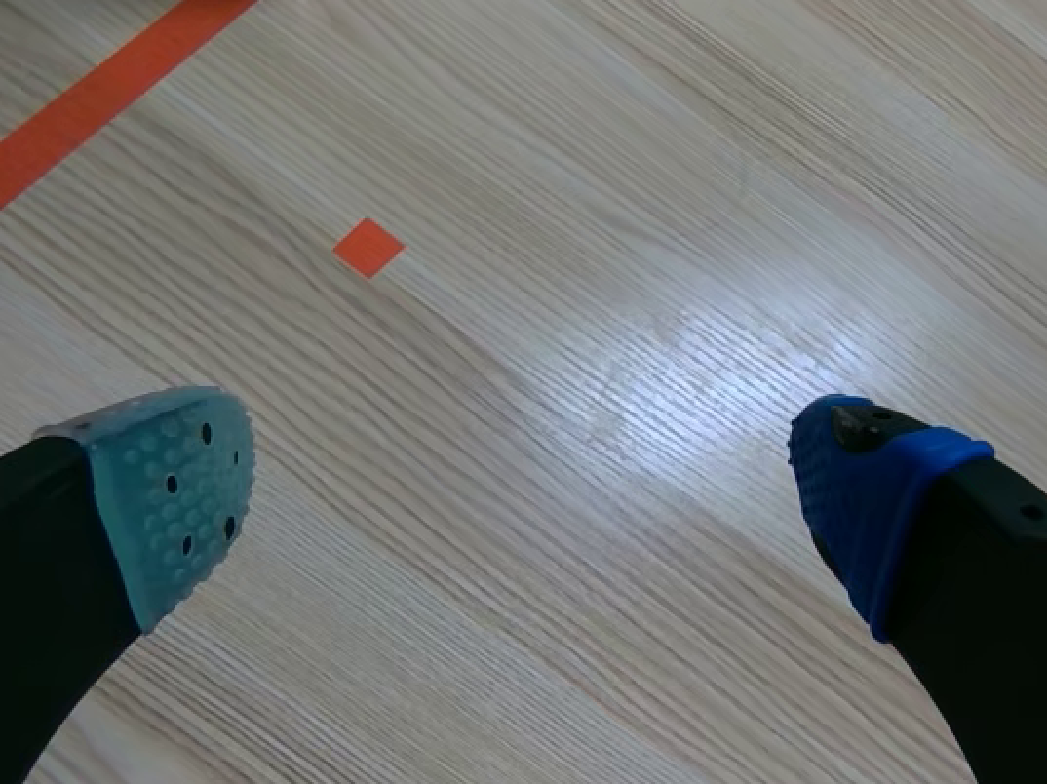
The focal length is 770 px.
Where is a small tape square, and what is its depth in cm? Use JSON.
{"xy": [367, 244], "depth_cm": 30.2}
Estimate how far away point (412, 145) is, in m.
0.318
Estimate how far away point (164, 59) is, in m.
0.303
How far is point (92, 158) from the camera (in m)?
0.285
